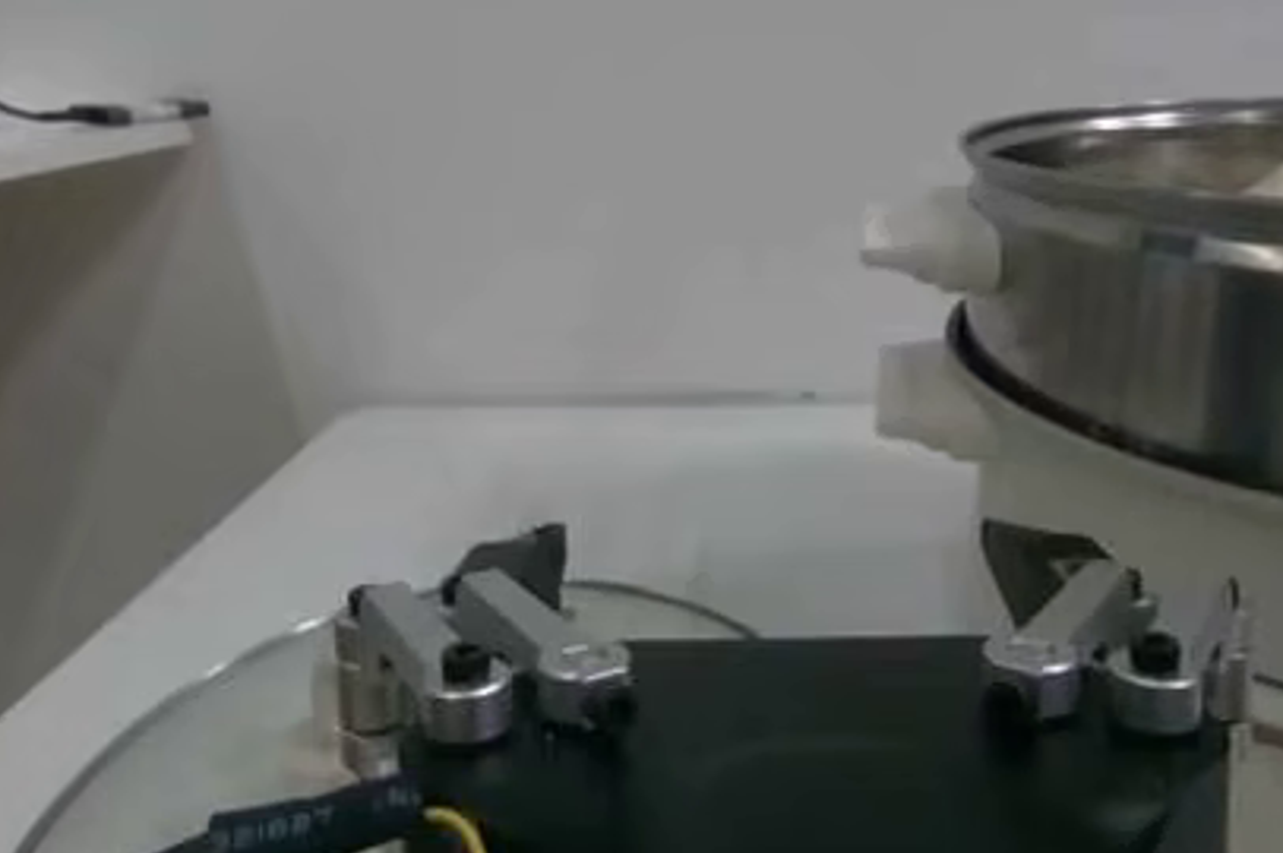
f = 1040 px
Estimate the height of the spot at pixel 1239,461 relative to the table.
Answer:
15.7 centimetres.
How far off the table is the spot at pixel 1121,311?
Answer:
18.8 centimetres.
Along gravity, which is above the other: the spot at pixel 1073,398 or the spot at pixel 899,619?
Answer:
The spot at pixel 1073,398.
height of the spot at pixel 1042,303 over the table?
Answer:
18.2 centimetres.
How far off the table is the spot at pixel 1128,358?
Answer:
17.6 centimetres.
